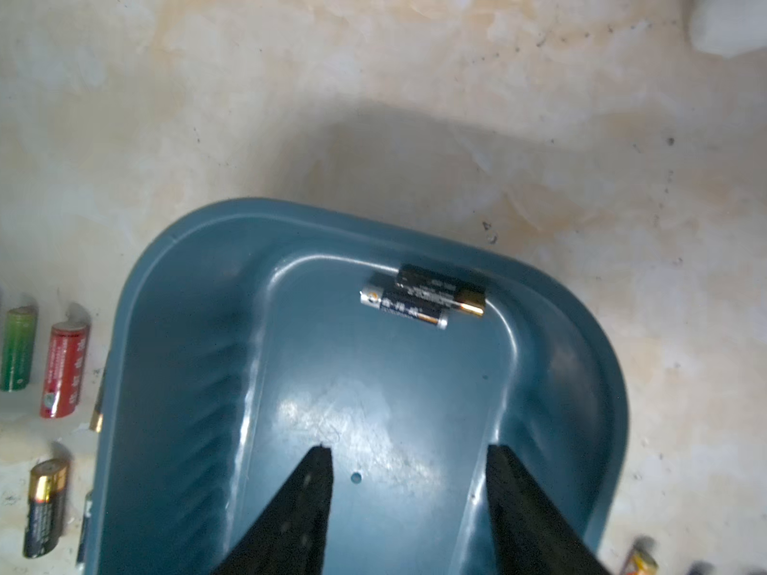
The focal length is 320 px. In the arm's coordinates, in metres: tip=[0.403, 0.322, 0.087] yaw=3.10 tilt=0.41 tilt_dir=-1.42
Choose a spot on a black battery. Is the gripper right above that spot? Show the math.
Black battery: at (431, 286)
Where the gripper would land: (406, 381)
Gap right in the image ~ 0.011 m
Gap up in the image ~ 0.046 m
Image right, in the arm's axes = (cos(yaw), sin(yaw)) = (cos(3.10), sin(3.10)) = (-0.999, 0.042)
Image up, in the arm's axes = (-sin(yaw), cos(yaw)) = (-0.042, -0.999)
Move = gap right * image right + gap up * image up = 0.011 * (-0.999, 0.042) + 0.046 * (-0.042, -0.999) = (-0.013, -0.045) m
Target = tip + move = (0.403, 0.322) + (-0.013, -0.045) = (0.390, 0.277) m
Length of the move = sqrt((-0.013)**2 + (-0.045)**2) = 0.047 m
Lined up (within 0.02 m)? 0.047 >= 0.02, so no
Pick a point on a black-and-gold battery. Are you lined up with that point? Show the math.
Black-and-gold battery: at (51, 472)
Where the gripper would land: (406, 381)
Gap right in the image ~ -0.202 m
Gap up in the image ~ -0.055 m
Image right, in the arm's axes = (cos(yaw), sin(yaw)) = (cos(3.10), sin(3.10)) = (-0.999, 0.042)
Image up, in the arm's axes = (-sin(yaw), cos(yaw)) = (-0.042, -0.999)
Move = gap right * image right + gap up * image up = -0.202 * (-0.999, 0.042) + (-0.055) * (-0.042, -0.999) = (0.204, 0.046) m
Target = tip + move = (0.403, 0.322) + (0.204, 0.046) = (0.607, 0.368) m
Length of the move = sqrt(0.204**2 + 0.046**2) = 0.209 m
Lined up (within 0.02 m)? 0.209 >= 0.02, so no
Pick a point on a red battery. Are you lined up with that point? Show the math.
Red battery: at (70, 332)
Where the gripper would land: (406, 381)
Gap right in the image ~ -0.179 m
Gap up in the image ~ 0.021 m
Image right, in the arm's axes = (cos(yaw), sin(yaw)) = (cos(3.10), sin(3.10)) = (-0.999, 0.042)
Image up, in the arm's axes = (-sin(yaw), cos(yaw)) = (-0.042, -0.999)
Move = gap right * image right + gap up * image up = -0.179 * (-0.999, 0.042) + 0.021 * (-0.042, -0.999) = (0.178, -0.028) m
Target = tip + move = (0.403, 0.322) + (0.178, -0.028) = (0.581, 0.294) m
Length of the move = sqrt(0.178**2 + (-0.028)**2) = 0.180 m
Lined up (within 0.02 m)? 0.180 >= 0.02, so no
